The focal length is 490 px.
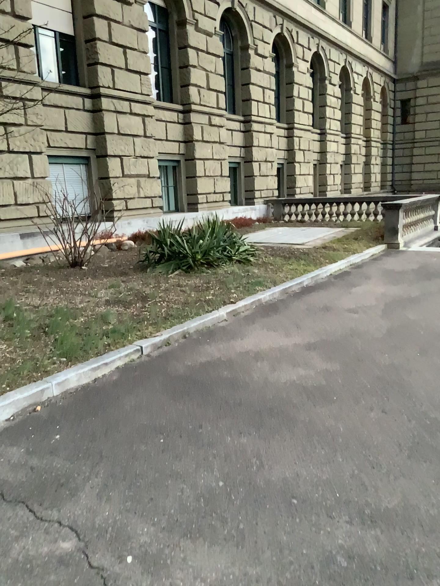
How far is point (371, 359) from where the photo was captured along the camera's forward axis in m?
4.25

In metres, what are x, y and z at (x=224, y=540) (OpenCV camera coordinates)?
(0.02, 1.13, 2.17)

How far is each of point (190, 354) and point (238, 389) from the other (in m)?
0.86

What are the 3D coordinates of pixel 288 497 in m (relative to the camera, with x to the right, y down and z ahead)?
(0.35, 1.06, 2.45)

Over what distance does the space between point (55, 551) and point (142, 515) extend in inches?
16.1

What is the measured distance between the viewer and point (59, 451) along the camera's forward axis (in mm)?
2893

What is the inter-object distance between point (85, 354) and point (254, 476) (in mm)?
2191

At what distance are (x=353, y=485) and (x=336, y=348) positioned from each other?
6.87ft

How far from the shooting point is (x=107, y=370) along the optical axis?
4.09m

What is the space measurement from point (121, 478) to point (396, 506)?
1.41 meters

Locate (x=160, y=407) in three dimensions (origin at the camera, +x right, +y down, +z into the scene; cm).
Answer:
(-41, 85, 344)

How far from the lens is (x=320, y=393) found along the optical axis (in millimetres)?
3615

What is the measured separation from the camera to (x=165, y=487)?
100.0 inches

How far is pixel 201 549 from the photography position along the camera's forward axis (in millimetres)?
2109

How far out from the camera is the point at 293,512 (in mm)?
2338

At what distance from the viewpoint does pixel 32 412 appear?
3408 mm

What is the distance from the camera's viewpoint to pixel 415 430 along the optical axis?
10.1ft
